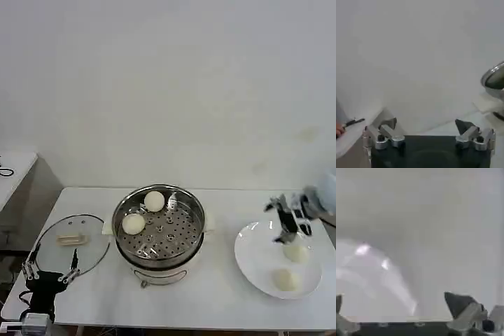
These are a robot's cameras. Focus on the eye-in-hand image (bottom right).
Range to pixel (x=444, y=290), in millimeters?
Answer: Somewhere near 520 mm.
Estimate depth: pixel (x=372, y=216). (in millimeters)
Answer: 447 mm, roughly.
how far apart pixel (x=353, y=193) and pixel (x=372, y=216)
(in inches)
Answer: I'd say 2.1 in.
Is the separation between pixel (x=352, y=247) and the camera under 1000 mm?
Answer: Yes.
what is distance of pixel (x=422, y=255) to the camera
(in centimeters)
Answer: Roughly 49.6 cm.
